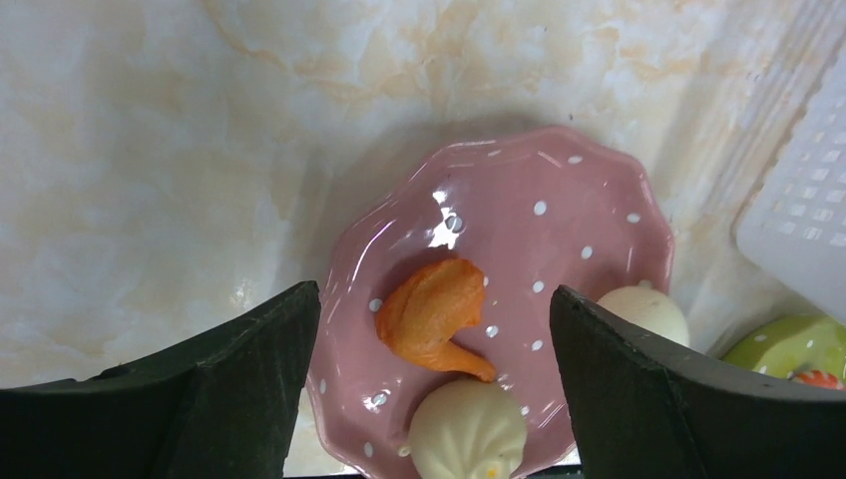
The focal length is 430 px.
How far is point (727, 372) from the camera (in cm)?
7.6
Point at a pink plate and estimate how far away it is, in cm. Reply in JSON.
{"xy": [533, 204], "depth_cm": 20.1}
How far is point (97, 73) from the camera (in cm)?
13.9
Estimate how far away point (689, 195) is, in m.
0.248
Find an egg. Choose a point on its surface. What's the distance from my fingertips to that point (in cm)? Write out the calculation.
Where the fingertips would meet: pixel (430, 295), depth ≈ 14.9 cm
Egg: pixel (641, 304), depth ≈ 20.6 cm
Forward = object depth - fingertip depth = 20.6 - 14.9 = 5.7 cm
Right of the fingertips ≈ 10.2 cm
Down from the fingertips ≈ 1.2 cm
Distance = √(forward² + right² + down²) = √(5.7² + 10.2² + 1.2²) = 11.7 cm
